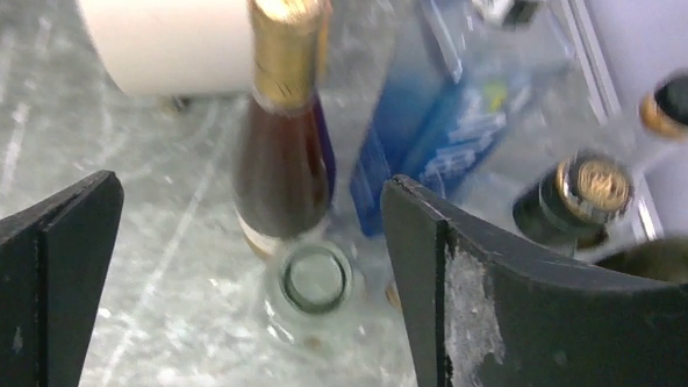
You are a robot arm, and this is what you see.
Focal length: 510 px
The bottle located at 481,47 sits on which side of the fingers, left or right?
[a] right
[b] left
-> a
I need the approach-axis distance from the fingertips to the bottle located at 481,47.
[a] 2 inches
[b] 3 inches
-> b
